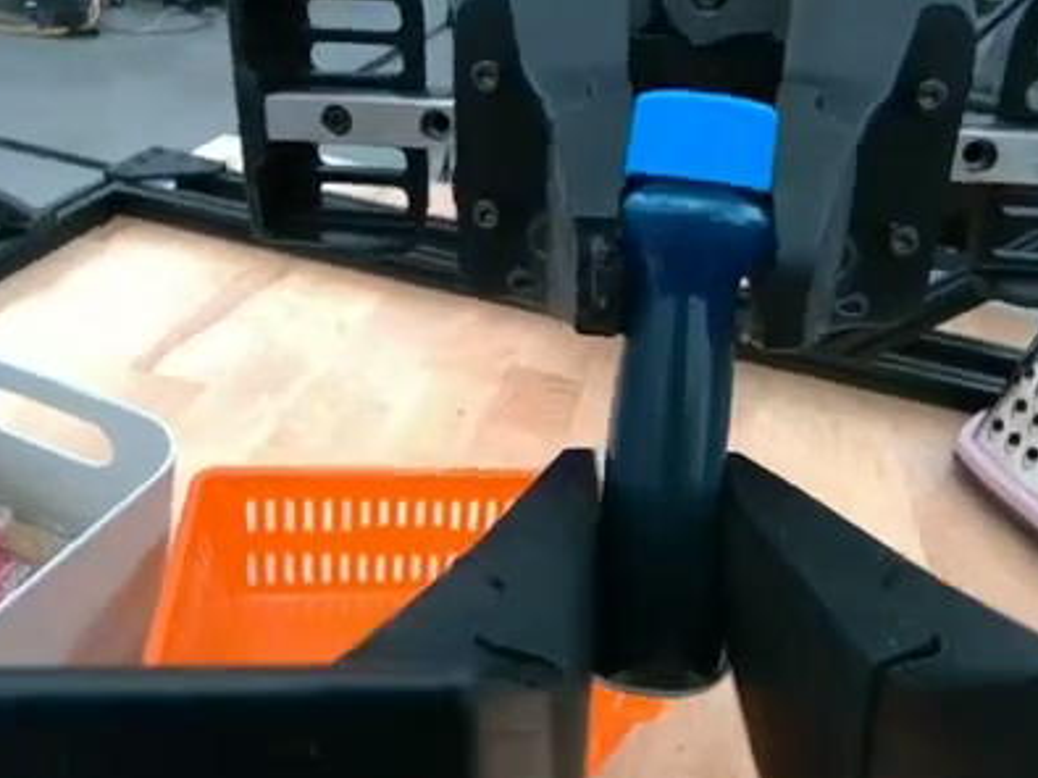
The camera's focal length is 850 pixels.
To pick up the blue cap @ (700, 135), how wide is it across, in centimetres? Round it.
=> about 1 centimetre
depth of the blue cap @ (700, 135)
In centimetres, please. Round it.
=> about 10 centimetres
